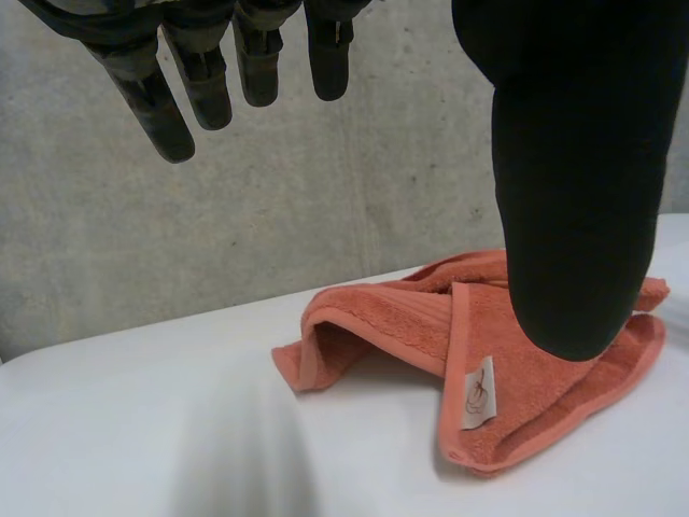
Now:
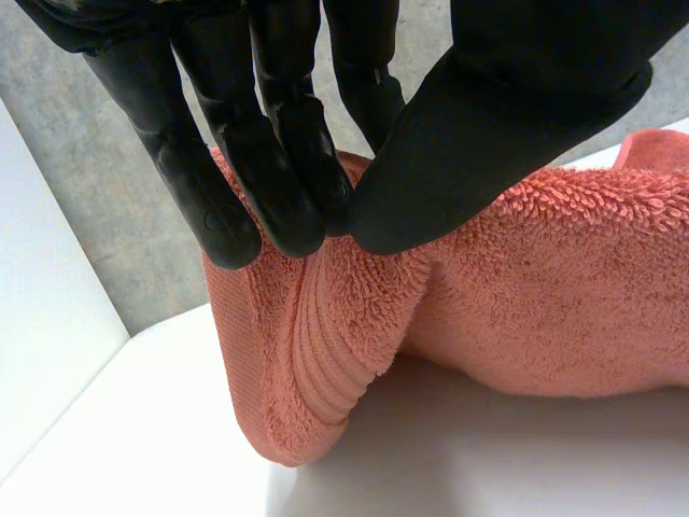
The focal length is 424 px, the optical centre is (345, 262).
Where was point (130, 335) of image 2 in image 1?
[4, 359]
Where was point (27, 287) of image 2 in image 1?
out of view
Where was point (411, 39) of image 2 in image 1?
[378, 95]
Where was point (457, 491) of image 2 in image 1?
out of view
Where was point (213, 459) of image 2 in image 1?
out of view
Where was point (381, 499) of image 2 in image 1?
out of view
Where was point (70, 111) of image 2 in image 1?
out of view
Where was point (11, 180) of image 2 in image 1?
out of view
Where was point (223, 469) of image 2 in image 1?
out of view
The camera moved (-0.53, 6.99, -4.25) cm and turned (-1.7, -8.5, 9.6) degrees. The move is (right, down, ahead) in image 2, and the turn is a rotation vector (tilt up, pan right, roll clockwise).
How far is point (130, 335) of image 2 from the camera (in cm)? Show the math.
Same point in image 1: (4, 359)
Lens distortion: small
Corrected for the turn = (4, 359) rotated by (1.7, 8.5, -9.6) degrees = (116, 382)
Shift in y = 382 - 335 = 47 px
Pixels from centre = 382 - 262 = 120 px
Depth = (focal length * move down - pixels from centre * move ahead) / shift = (424 * 6.99 - 120 * (-4.25)) / 47 = (2963.76 - (-510)) / 47 = 3473.76 / 47 = 73.9 cm
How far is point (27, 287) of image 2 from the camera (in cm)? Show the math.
Same point in image 1: out of view, so can't triangulate
Estimated depth ≈ 51.6 cm
